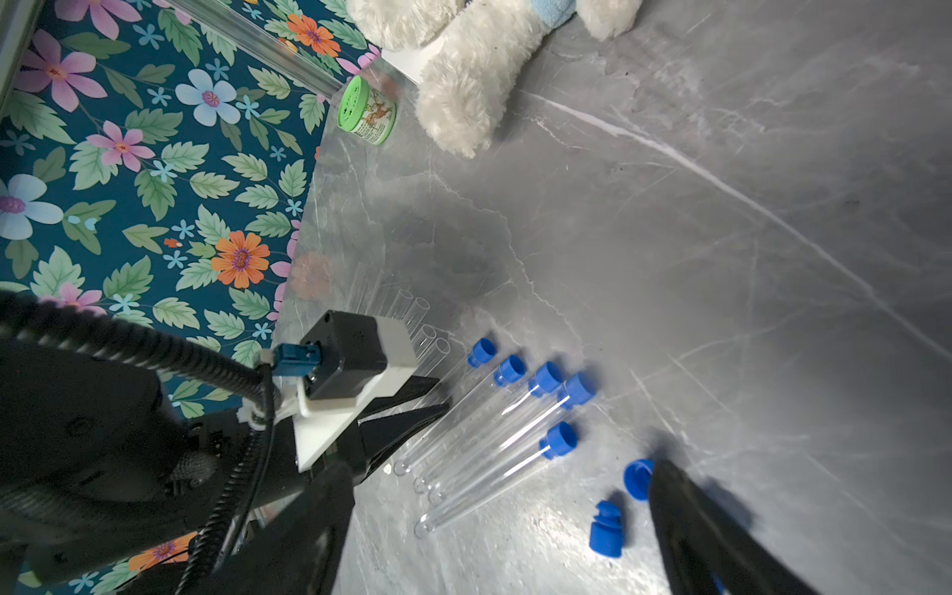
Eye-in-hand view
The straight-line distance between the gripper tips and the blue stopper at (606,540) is 107 mm.
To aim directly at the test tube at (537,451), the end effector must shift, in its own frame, down.
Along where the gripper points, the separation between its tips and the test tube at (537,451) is 85 mm.
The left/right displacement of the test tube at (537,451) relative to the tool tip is 28 mm to the right.
